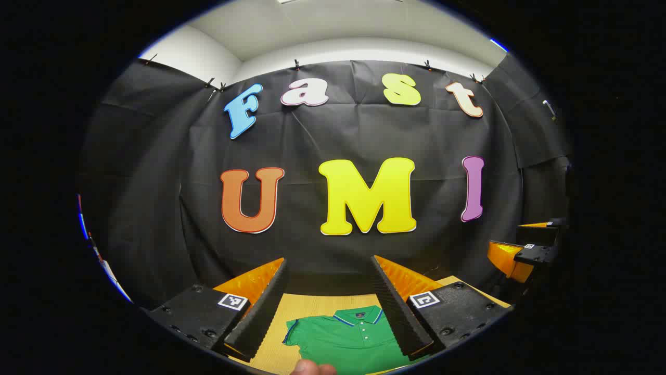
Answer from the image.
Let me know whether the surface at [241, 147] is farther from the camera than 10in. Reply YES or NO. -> YES
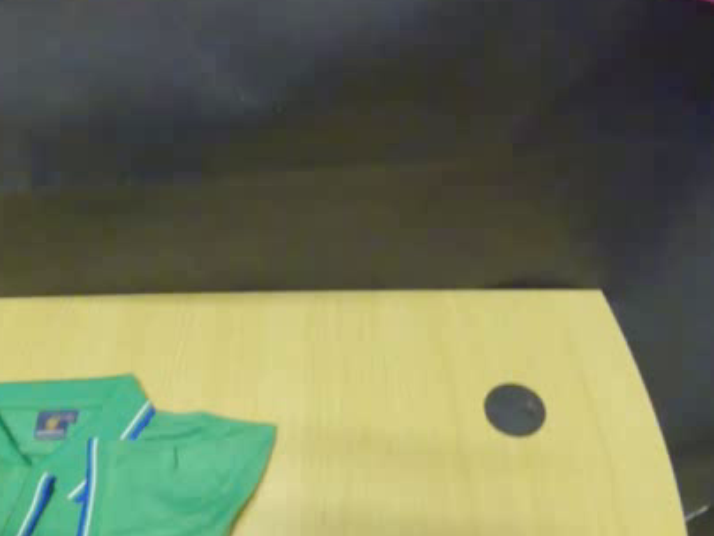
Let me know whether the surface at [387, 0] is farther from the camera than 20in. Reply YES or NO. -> NO
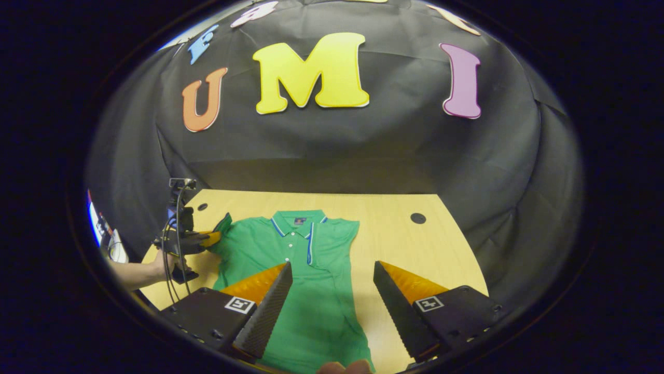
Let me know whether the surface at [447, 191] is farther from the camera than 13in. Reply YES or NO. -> YES
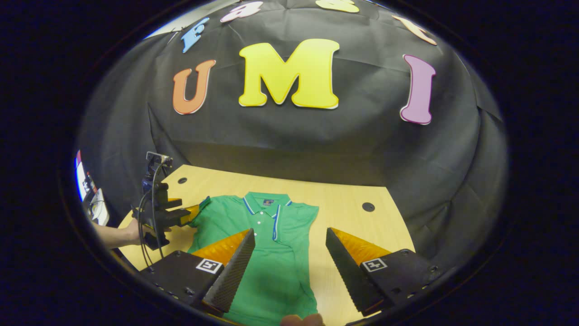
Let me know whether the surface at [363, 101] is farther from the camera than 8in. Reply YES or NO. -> YES
